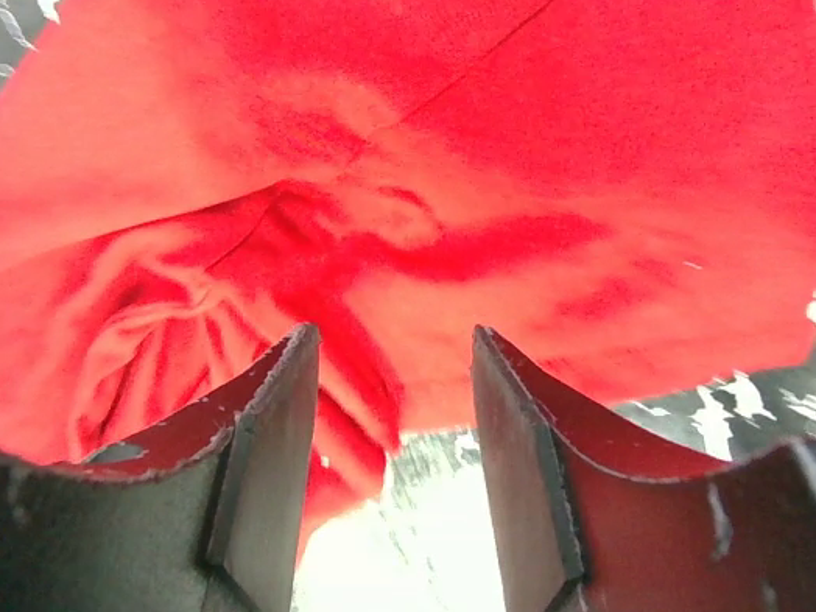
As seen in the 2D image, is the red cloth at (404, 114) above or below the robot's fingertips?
above
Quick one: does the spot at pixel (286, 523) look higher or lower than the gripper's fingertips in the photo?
lower
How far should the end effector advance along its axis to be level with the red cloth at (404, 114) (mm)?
76 millimeters
